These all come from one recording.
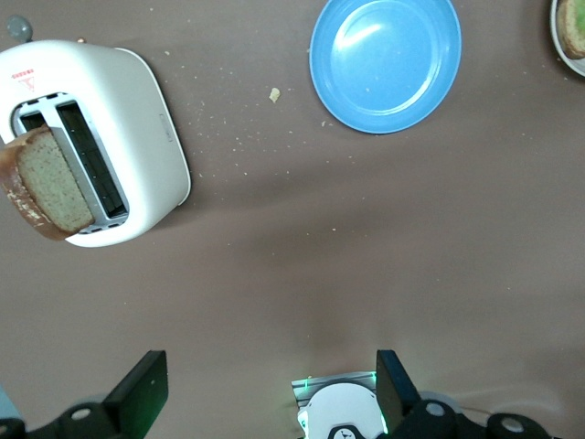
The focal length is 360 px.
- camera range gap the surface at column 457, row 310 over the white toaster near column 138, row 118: 0.220m
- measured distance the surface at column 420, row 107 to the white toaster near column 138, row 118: 0.374m
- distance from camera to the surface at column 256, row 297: 0.632m
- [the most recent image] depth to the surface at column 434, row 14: 0.455m
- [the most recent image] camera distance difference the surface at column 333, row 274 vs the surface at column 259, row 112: 0.096m
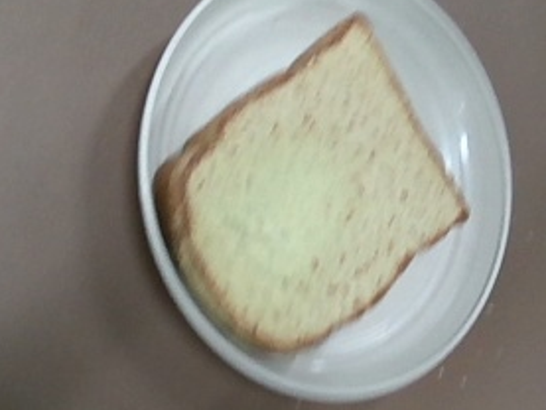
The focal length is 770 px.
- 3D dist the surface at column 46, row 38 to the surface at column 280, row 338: 0.158m
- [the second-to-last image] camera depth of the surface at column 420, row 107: 0.498m
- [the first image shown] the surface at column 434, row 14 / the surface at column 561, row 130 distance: 0.260m
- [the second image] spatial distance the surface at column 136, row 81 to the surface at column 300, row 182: 0.084m
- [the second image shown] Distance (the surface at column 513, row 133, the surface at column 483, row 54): 0.048m
